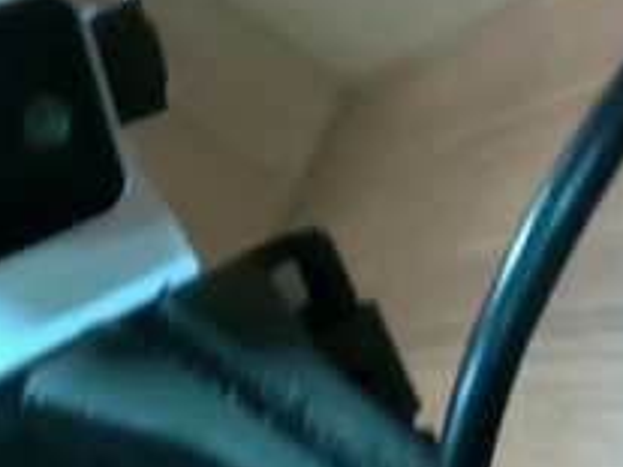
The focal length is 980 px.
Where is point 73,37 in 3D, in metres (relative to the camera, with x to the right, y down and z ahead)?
(-0.041, -0.034, 0.170)

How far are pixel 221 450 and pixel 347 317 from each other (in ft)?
0.272

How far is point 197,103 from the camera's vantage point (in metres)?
0.851

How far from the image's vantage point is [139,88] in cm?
18.7

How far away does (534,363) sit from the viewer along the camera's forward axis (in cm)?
46.9

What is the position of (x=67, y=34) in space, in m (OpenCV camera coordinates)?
(-0.042, -0.034, 0.169)

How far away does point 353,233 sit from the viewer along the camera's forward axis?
0.727 metres

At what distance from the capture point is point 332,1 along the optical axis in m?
0.793

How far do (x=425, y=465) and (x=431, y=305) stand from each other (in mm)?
467

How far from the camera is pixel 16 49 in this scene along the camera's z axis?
16.4 cm

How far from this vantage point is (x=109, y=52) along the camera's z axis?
0.179 m

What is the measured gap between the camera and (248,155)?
2.854 feet

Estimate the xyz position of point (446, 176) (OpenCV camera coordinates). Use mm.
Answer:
(87, -36, 646)

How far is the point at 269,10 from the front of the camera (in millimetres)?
842

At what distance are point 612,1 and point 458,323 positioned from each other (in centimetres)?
21.1

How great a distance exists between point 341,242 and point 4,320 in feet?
1.882
